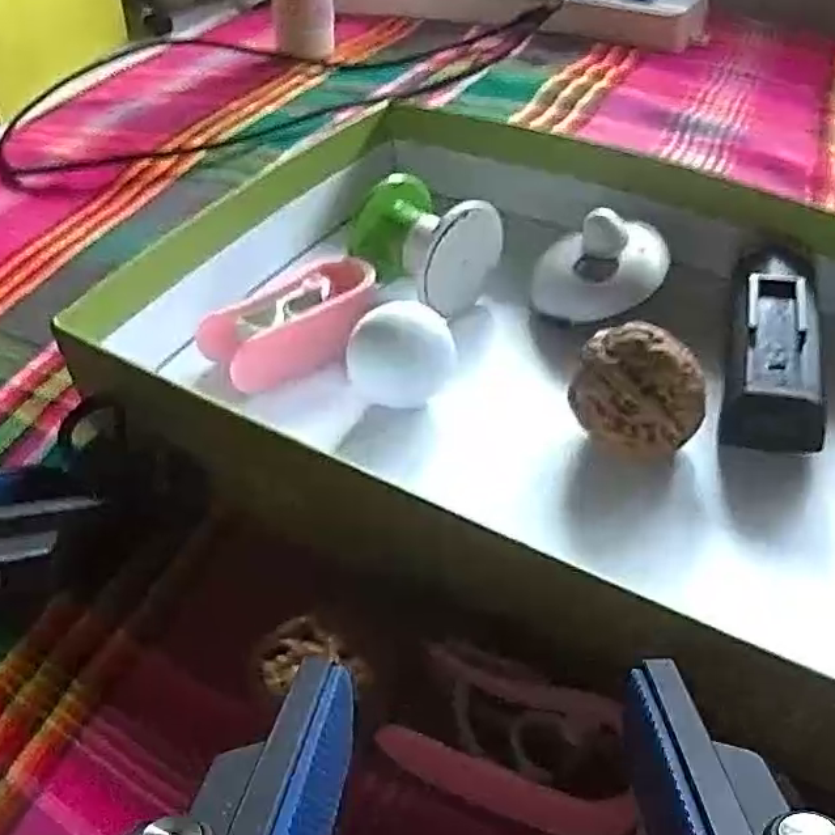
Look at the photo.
<question>How wide do my fingers need to spread to hold the white ball @ (402, 348) (mm)? Reply in plain English.</question>
<answer>The width across the white ball @ (402, 348) works out to 27 mm.</answer>
<question>From this vantage point, how far off is the white ball @ (402, 348) (mm)? Reply in plain English.</question>
<answer>From the viewpoint of this photo, the white ball @ (402, 348) is 186 mm away.</answer>
<question>Range to the power strip (mm)? Reply in plain English.</question>
<answer>Judging by eye, the power strip is 382 mm from the camera.</answer>
